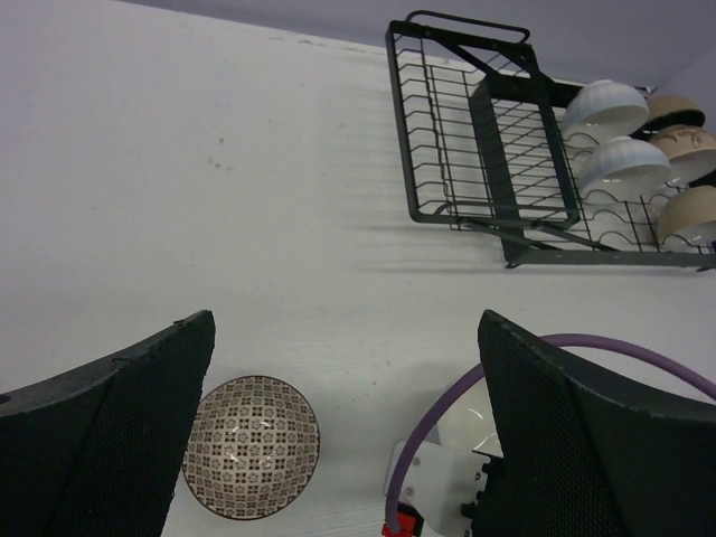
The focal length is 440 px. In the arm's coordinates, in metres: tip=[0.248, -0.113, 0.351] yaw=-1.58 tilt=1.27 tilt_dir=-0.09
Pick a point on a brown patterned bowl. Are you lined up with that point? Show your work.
Brown patterned bowl: pixel (254, 441)
Spot straight below the gripper: (265, 423)
Error right in the image ≈ -0.009 m
Error up in the image ≈ -0.017 m
Image right, in the arm's axes = (cos(yaw), sin(yaw)) = (cos(-1.58), sin(-1.58)) = (-0.009, -1.000)
Image up, in the arm's axes = (-sin(yaw), cos(yaw)) = (1.000, -0.009)
Move = error right × image right + error up × image up = -0.009 × (-0.009, -1.000) + (-0.017) × (1.000, -0.009) = (-0.017, 0.009) m
Goal = tip + move = (0.248, -0.113) + (-0.017, 0.009) = (0.231, -0.104) m
Length of the move = √((-0.017)² + 0.009²) = 0.019 m
Lined up (within 0.02 m)? 0.019 < 0.02, so yes
